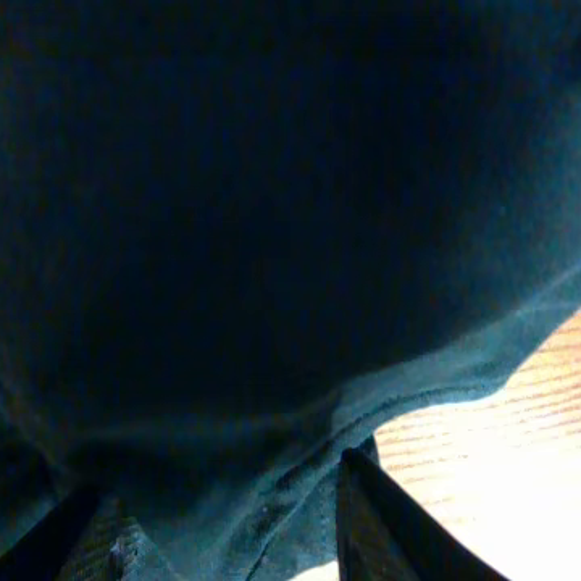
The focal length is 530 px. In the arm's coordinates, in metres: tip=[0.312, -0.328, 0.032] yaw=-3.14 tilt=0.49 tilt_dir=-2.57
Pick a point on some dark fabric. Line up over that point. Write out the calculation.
Dark fabric: at (137, 239)
Spot straight below the gripper: (184, 429)
Gap right in the picture ≈ -0.008 m
Gap up in the picture ≈ 0.041 m
Picture right, in the arm's axes = (cos(yaw), sin(yaw)) = (cos(-3.14), sin(-3.14)) = (-1.000, -0.002)
Picture up, in the arm's axes = (-sin(yaw), cos(yaw)) = (0.002, -1.000)
Move = gap right × picture right + gap up × picture up = -0.008 × (-1.000, -0.002) + 0.041 × (0.002, -1.000) = (0.008, -0.041) m
New position = tip + move = (0.312, -0.328) + (0.008, -0.041) = (0.320, -0.369) m
Distance to move = √(0.008² + (-0.041)²) = 0.042 m
Lined up before moving (within 0.02 m)? 0.042 ≥ 0.02, so no
